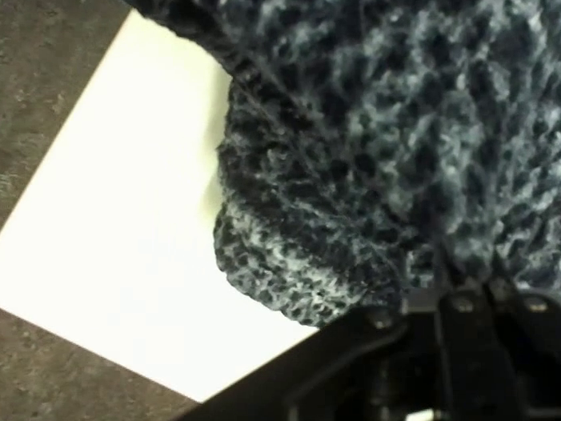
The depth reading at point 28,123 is 1.115 m.
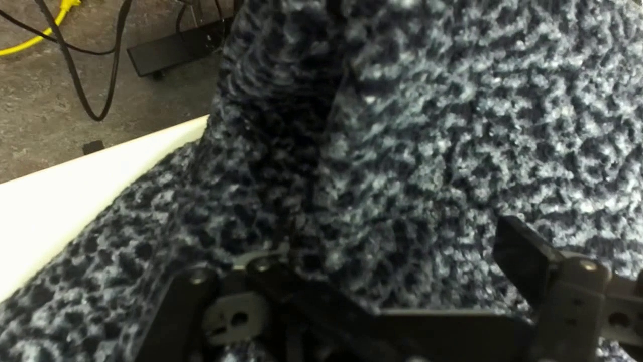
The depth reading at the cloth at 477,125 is 0.147 m.
